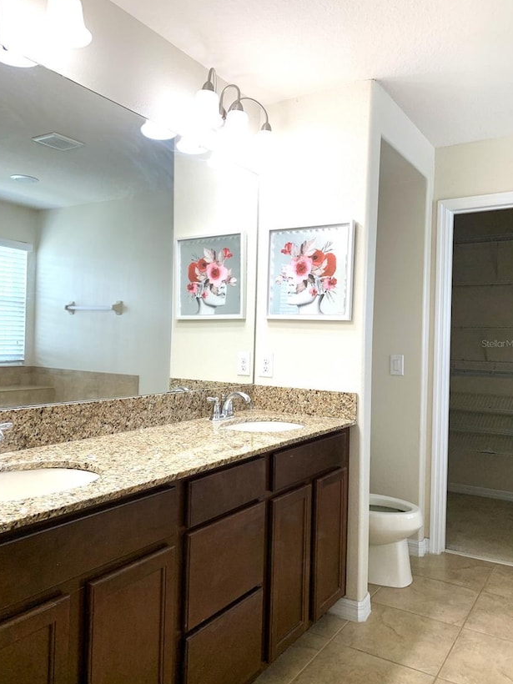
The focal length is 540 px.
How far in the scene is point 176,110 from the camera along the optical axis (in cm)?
226

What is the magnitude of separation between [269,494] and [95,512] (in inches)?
31.5

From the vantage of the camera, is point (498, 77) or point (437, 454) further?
point (437, 454)

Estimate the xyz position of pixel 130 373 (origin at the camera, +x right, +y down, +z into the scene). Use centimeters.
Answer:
(-49, 12, 212)

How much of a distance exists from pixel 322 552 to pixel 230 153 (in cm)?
185

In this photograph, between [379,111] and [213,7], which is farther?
[379,111]

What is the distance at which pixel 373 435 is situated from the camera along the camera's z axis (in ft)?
10.9

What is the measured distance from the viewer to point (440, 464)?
3.22 m

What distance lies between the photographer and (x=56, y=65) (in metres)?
1.74

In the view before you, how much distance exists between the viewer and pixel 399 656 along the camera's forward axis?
84.4 inches

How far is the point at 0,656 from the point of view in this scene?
102cm

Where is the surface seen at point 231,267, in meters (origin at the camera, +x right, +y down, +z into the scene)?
(-0.12, -0.37, 2.70)

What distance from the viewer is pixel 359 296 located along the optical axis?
2.46 meters

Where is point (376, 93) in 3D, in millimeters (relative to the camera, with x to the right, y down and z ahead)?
(546, -1131, 2473)

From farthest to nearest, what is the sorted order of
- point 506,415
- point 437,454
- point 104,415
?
point 506,415 → point 437,454 → point 104,415

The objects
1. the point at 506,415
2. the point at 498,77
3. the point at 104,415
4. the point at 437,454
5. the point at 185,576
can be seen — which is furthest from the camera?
the point at 506,415

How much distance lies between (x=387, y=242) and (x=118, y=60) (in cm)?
192

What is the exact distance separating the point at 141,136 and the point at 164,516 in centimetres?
148

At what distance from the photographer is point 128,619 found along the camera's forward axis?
1.30 m

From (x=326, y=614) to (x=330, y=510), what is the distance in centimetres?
58

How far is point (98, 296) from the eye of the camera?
6.45ft

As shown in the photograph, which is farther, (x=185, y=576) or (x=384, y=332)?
(x=384, y=332)

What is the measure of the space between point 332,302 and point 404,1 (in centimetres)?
119
